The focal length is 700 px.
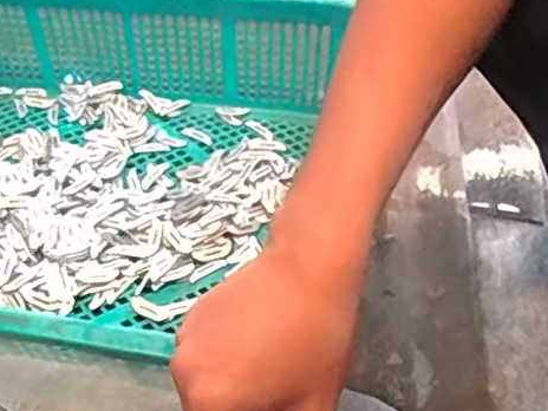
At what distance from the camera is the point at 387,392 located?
0.535 metres

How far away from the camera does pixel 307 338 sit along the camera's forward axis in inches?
12.59

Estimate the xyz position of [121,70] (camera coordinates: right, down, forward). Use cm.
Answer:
(-15.7, -13.8, 71.7)

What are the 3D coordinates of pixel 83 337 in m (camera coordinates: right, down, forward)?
(-0.119, 0.082, 0.429)

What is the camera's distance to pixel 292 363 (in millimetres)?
319

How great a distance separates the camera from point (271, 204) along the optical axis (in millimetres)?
626

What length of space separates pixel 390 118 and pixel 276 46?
35.7 cm

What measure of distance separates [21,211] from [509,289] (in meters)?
0.416

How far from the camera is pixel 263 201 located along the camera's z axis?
24.86 inches

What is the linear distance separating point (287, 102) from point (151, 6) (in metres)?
0.162

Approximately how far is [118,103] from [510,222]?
39.4 centimetres

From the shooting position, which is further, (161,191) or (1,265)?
(161,191)

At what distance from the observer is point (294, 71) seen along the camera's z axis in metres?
0.694

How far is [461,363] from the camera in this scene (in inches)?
21.46

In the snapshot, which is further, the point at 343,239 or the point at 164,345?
the point at 164,345

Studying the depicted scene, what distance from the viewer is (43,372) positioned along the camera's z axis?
18.32 inches

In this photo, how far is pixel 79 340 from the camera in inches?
16.90

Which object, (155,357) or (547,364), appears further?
(547,364)

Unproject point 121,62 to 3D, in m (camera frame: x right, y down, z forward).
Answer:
(-0.156, -0.145, 0.710)

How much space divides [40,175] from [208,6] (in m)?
0.221

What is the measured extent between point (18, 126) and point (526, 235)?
1.613ft

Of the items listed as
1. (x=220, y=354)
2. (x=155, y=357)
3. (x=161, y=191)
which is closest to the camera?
(x=220, y=354)

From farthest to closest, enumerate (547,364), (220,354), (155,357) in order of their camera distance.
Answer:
(547,364), (155,357), (220,354)
